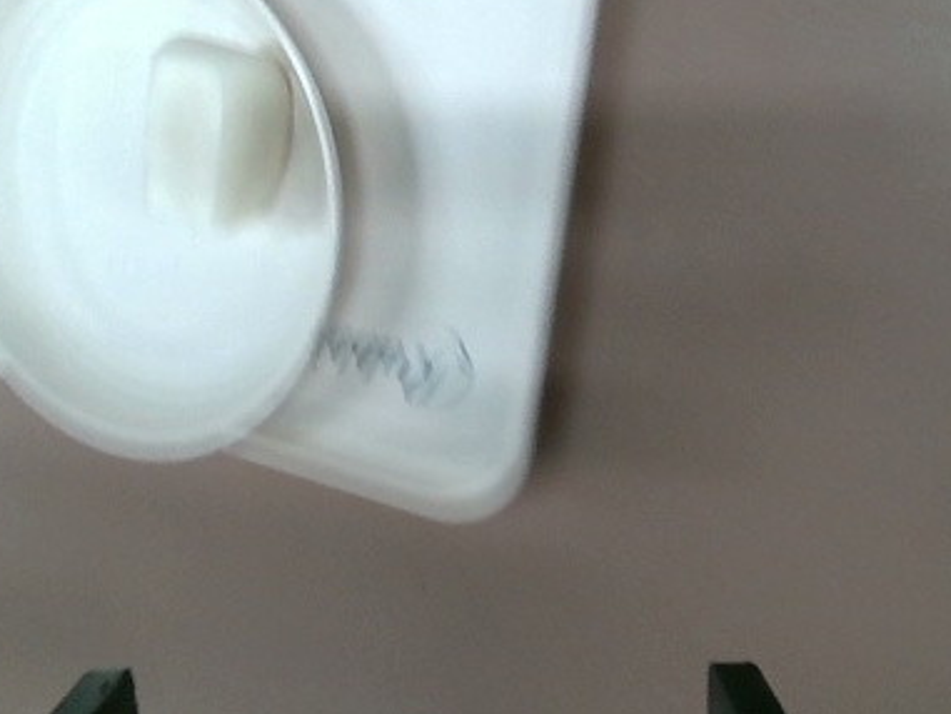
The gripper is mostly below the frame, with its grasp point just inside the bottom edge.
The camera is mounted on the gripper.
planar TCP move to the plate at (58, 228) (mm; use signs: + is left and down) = 169, -74
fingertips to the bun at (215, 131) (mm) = 245
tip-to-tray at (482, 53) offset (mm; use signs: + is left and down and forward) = -11, -132, 171
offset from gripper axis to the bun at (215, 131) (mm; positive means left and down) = 86, -110
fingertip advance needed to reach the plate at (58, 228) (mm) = 256
